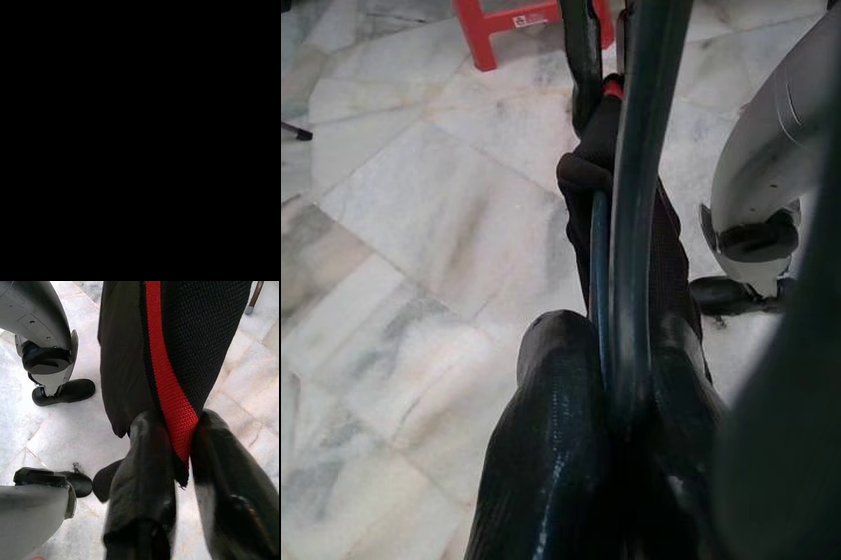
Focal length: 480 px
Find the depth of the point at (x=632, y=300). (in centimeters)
7.3
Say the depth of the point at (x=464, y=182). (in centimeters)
102.3
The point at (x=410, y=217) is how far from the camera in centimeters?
102.5
